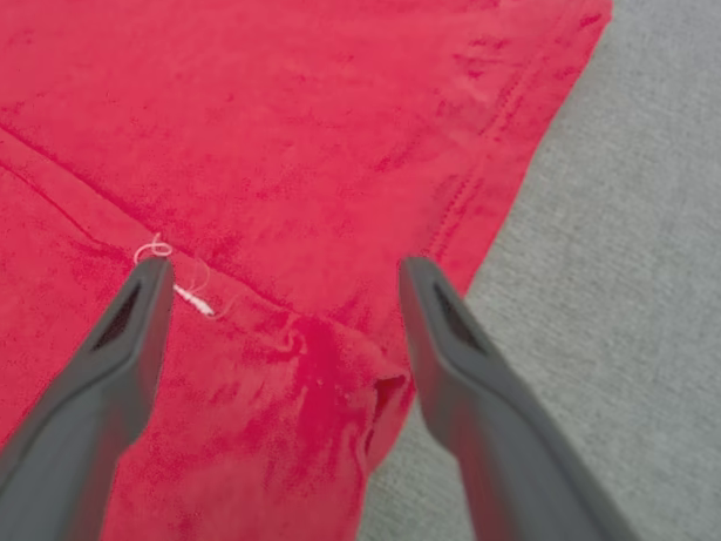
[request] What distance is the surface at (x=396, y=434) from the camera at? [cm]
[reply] 16.6 cm
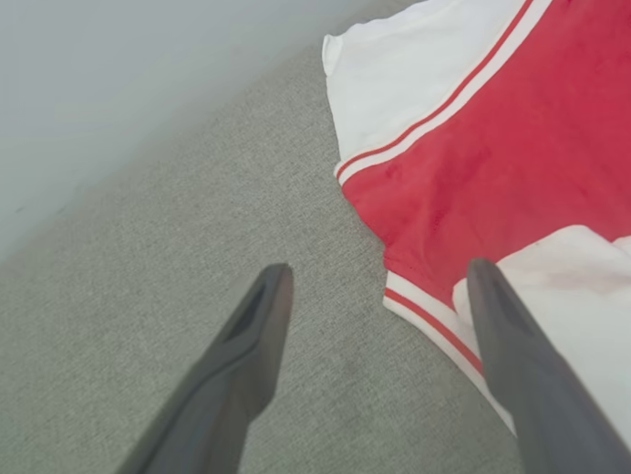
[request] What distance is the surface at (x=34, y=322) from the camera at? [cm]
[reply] 31.6 cm
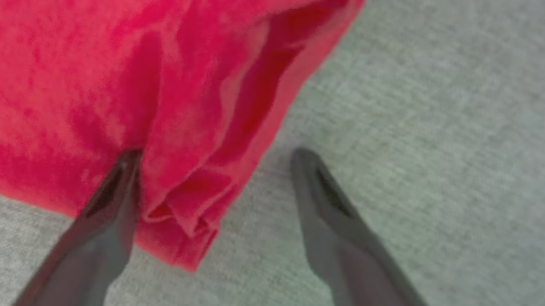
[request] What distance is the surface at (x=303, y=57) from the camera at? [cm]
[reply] 8.2 cm
